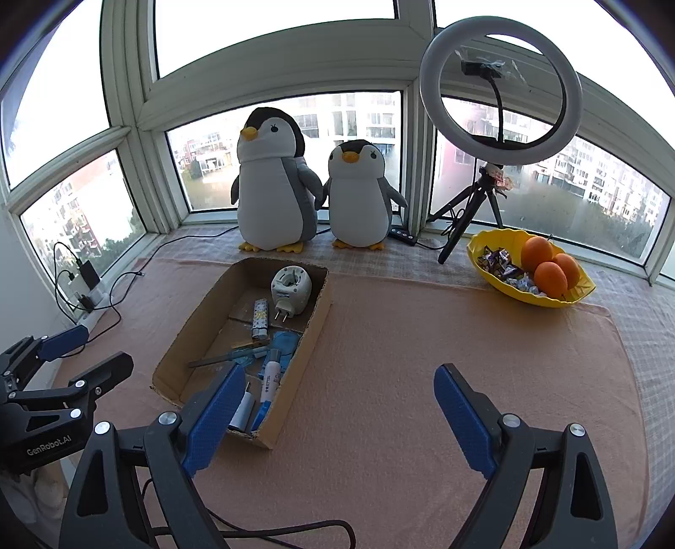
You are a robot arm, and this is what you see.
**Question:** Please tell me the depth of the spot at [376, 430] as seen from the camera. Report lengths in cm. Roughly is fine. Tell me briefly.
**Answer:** 26 cm, roughly.

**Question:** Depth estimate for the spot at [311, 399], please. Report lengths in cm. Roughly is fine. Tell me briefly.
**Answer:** I'd estimate 30 cm.

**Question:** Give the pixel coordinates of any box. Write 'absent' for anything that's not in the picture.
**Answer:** [295, 380]

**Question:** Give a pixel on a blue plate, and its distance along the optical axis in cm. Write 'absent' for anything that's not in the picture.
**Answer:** absent

